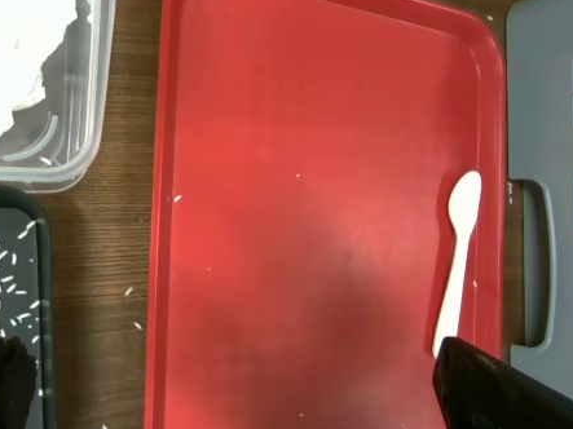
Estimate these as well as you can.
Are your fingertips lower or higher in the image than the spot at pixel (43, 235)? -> lower
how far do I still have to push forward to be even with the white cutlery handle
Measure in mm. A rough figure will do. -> 202 mm
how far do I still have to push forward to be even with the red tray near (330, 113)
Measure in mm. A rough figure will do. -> 245 mm
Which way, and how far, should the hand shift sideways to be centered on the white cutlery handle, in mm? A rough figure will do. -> 177 mm right
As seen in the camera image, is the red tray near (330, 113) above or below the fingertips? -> above
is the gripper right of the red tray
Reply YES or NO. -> NO
